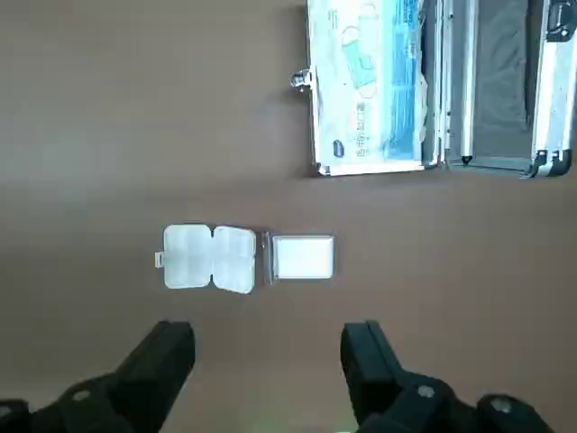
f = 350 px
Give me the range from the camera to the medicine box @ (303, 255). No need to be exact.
~58 cm
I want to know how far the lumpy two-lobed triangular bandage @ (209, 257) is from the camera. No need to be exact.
~59 cm
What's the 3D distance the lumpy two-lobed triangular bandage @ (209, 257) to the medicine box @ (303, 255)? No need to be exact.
~16 cm
